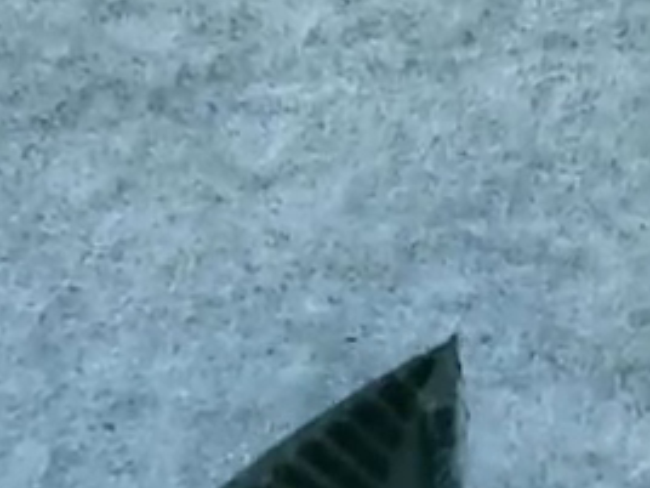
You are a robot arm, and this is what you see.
Relative to the camera, the point at (69,76) sits at a depth of 200mm.
The distance between the camera and the point at (248,265) comes out to 184mm.
From the lens, the point at (23,69) is about 203mm away.
The depth of the point at (442,484) is 129mm.
The estimated distance from the point at (248,265) to the point at (69,76) is 49mm.
